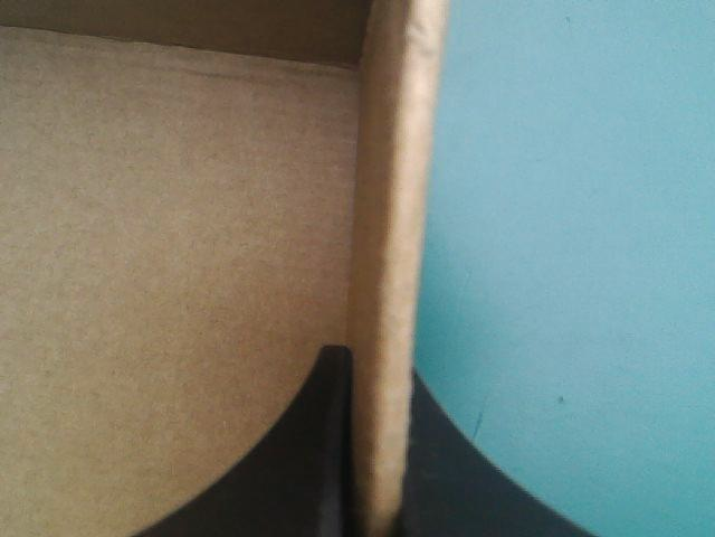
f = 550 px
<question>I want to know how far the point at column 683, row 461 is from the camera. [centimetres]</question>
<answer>About 24.2 centimetres.</answer>
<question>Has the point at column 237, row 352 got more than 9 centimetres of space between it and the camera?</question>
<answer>yes</answer>
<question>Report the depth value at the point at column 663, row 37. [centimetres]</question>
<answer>24.8 centimetres or so.</answer>
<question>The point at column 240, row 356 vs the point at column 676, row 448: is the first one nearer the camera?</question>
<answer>yes</answer>
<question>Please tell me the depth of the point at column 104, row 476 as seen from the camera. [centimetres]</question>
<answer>Roughly 15.1 centimetres.</answer>
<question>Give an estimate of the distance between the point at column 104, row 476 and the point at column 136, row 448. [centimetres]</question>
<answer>I get 1.2 centimetres.</answer>
